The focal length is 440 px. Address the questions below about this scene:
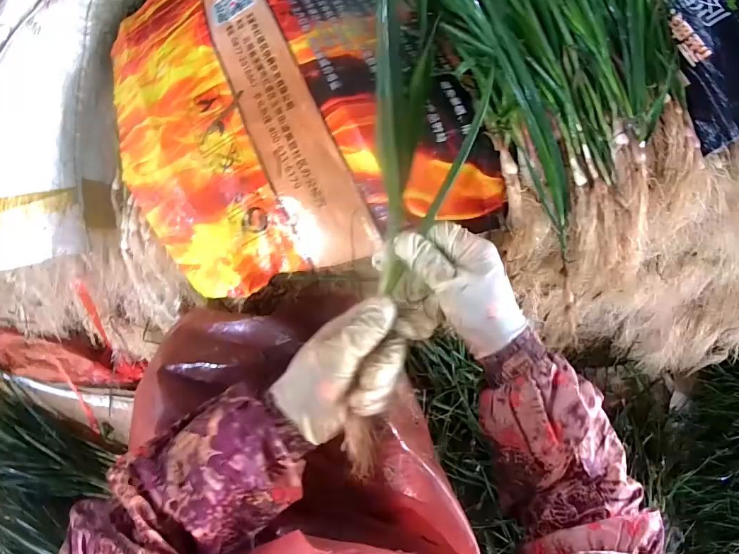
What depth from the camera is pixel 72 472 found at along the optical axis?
0.634m

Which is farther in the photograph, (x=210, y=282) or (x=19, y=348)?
(x=19, y=348)

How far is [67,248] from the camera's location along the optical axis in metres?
0.417

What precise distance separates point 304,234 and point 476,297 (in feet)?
0.536

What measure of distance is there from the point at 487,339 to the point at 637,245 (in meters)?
0.207

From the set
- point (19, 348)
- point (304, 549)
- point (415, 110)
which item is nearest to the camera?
point (304, 549)

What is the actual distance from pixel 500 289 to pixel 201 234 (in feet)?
0.927

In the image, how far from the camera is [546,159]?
14.38 inches

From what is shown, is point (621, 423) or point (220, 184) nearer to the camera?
point (220, 184)

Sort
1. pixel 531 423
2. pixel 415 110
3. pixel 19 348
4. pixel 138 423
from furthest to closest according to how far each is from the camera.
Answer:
pixel 19 348
pixel 138 423
pixel 415 110
pixel 531 423

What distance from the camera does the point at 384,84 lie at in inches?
13.27

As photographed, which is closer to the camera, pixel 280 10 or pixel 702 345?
pixel 280 10

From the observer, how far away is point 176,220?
0.406 meters

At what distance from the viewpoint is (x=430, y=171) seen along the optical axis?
376 millimetres

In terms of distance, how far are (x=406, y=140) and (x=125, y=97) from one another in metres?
0.341

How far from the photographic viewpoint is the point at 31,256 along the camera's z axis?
1.251 ft

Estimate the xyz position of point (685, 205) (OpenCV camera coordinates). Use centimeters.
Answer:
(34.6, -8.3, 38.0)

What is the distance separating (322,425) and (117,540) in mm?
196

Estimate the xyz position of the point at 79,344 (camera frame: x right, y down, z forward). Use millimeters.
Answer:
(-581, 130, 724)

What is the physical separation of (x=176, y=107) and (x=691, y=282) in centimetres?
77.8

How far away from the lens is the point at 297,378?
0.997ft

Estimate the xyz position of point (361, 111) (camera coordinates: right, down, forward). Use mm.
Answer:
(-7, -144, 360)

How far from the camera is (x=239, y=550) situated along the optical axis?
1.022 feet
